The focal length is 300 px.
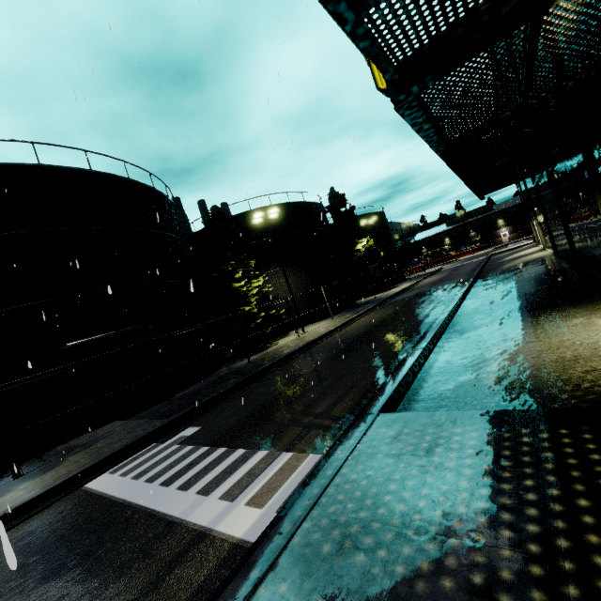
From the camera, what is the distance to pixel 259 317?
25125 mm

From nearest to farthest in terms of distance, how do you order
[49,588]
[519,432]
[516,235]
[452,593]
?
[452,593]
[519,432]
[49,588]
[516,235]

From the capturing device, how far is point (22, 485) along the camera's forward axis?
862 cm

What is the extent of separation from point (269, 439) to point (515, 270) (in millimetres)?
21426

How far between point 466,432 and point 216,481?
4.60 meters

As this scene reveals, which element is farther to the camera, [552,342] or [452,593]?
[552,342]

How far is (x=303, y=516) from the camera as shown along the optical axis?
12.2 feet

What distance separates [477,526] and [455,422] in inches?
78.8

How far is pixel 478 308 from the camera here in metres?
14.2

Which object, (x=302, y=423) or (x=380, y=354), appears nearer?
(x=302, y=423)

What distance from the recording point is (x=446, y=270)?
43750mm

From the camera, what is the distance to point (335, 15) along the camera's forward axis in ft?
8.50

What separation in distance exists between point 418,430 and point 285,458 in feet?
8.59

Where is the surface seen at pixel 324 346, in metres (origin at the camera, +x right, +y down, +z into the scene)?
(1.30, 2.47, 16.30)

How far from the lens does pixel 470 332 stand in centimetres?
1079

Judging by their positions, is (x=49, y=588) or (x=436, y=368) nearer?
(x=49, y=588)

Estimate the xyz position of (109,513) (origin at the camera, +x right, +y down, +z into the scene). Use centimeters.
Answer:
(-380, 423, 598)

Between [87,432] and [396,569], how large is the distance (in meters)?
14.7

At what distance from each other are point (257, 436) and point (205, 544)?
3115mm

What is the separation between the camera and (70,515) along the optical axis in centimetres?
643

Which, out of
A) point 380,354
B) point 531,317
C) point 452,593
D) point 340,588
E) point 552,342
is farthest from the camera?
point 380,354

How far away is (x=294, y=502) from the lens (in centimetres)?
405

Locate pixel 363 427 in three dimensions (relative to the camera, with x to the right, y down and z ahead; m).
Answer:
(1.15, 2.31, 5.45)
